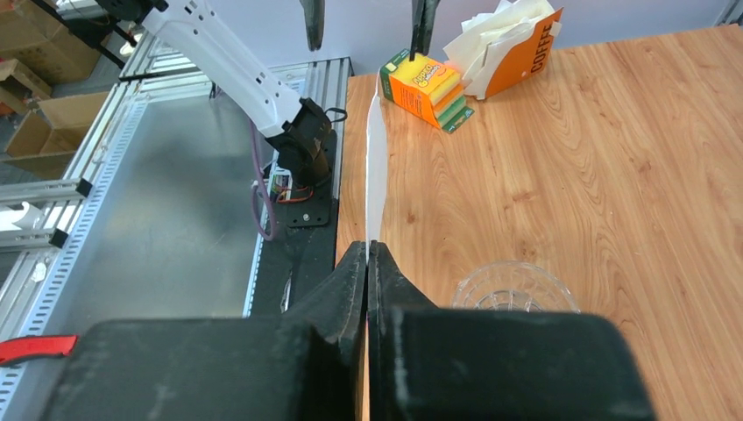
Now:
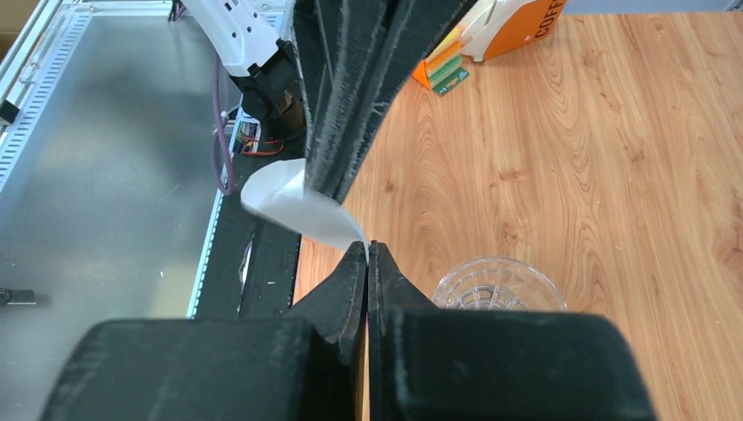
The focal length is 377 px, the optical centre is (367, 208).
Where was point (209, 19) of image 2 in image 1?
[242, 91]
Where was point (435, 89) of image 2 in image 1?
[444, 128]
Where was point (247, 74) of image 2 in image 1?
[281, 131]
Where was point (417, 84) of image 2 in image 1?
[428, 125]
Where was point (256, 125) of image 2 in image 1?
[288, 177]
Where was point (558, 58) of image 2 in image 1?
[555, 87]
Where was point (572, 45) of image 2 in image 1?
[567, 74]
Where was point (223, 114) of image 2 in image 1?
[260, 169]
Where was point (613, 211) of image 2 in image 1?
[627, 220]
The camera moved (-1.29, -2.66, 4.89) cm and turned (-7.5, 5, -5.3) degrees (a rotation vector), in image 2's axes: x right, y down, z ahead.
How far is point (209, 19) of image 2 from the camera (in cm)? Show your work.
Match in image 1: (242, 91)
Lens distortion: small
Corrected for the turn = (242, 91) rotated by (7.5, -5, 5.3) degrees = (211, 15)
Shift in y = 15 - 19 = -4 px, too small to triangulate
Depth ≈ 38.8 cm
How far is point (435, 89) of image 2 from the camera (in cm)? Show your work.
Match in image 1: (444, 128)
Lens distortion: small
Corrected for the turn = (444, 128) rotated by (7.5, -5, 5.3) degrees = (422, 83)
Shift in x = 422 - 435 = -13 px
Pixels from centre = 422 - 367 = 55 px
Depth = (focal length * move right - pixels from centre * move ahead) / shift = (377 * (-1.29) - 55 * 4.89) / (-13) = (-486.33 - 268.95) / (-13) = -755.28 / (-13) = 58.1 cm
